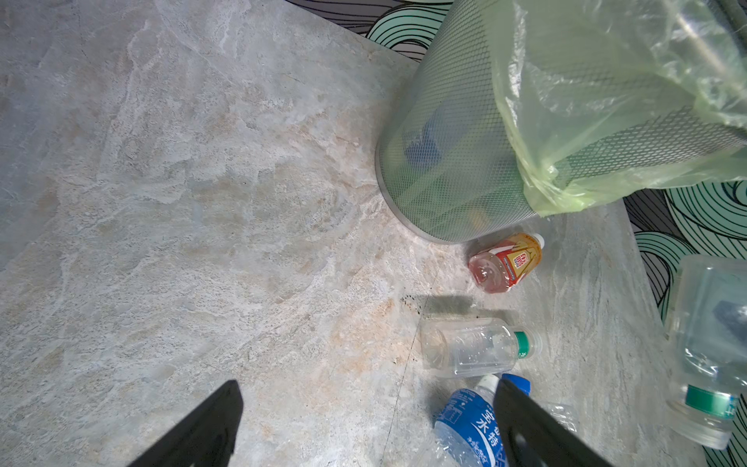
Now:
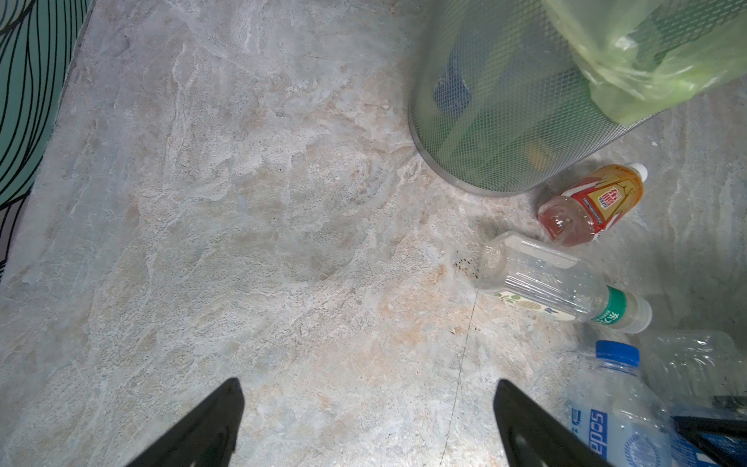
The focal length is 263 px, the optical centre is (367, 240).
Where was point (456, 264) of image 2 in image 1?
[403, 299]
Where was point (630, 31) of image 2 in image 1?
[555, 161]
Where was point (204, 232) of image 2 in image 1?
[145, 236]
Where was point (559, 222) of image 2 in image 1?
[484, 273]
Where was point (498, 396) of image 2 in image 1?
on the gripper
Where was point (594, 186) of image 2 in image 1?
[511, 249]
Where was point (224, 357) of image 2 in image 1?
[154, 383]
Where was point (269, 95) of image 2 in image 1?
[241, 103]
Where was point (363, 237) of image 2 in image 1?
[323, 265]
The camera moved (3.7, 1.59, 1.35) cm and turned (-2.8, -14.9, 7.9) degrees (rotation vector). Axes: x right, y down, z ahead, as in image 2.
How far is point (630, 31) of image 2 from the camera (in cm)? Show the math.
In image 1: (555, 161)
Lens distortion: small, but non-square pixels can throw off triangulation
Depth by eye ≈ 13.2 cm
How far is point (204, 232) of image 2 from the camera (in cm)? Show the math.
In image 1: (145, 236)
Lens distortion: small
With the camera's turn undone = (145, 236) rotated by (2.8, 14.9, -7.9) degrees = (243, 246)
Disparity in x = 243 - 204 = 39 px
Pixels from centre = 243 - 367 = -124 px
Depth = (focal length × move right - pixels from centre × move ahead) / disparity = (263 × 3.7 - (-124) × 1.35) / 39 = (973.1 - (-167.4)) / 39 = 1140.5 / 39 = 29.2 cm
